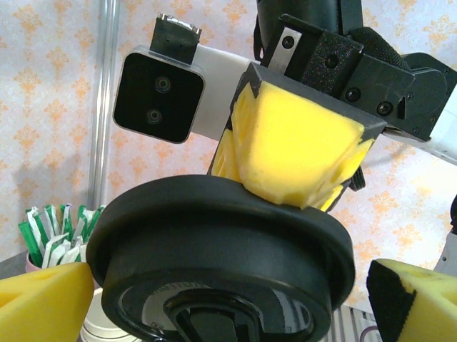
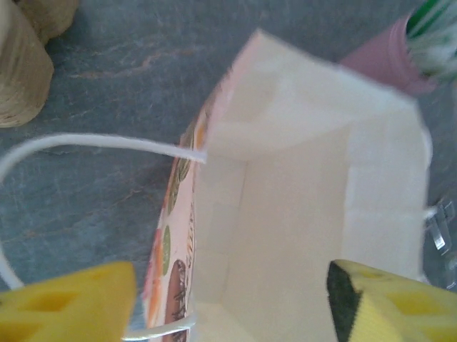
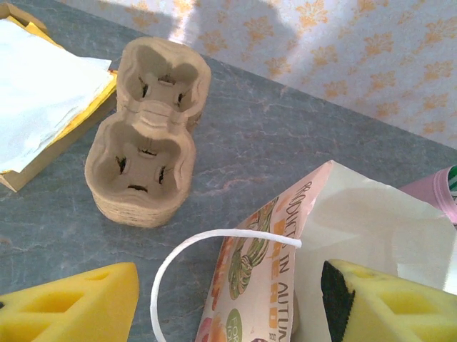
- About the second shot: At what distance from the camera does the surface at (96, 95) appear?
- approximately 366 mm
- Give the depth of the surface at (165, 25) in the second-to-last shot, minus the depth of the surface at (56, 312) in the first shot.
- 330 mm
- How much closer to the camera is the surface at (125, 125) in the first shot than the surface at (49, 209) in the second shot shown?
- 180 mm
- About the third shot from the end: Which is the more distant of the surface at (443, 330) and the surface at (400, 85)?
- the surface at (400, 85)
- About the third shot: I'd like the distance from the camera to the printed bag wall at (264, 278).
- approximately 214 mm
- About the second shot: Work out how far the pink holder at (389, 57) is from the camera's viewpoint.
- approximately 367 mm
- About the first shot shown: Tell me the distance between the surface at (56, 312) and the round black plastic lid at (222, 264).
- approximately 53 mm
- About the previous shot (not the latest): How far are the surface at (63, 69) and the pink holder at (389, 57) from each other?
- approximately 423 mm
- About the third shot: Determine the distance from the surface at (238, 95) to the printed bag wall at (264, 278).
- approximately 425 mm
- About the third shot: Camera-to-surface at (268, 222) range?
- approximately 248 mm
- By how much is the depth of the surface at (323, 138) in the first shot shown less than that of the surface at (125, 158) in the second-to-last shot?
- 293 mm
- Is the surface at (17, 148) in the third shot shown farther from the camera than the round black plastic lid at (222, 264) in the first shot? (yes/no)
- yes
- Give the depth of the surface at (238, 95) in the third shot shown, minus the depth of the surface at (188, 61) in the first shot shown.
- 418 mm
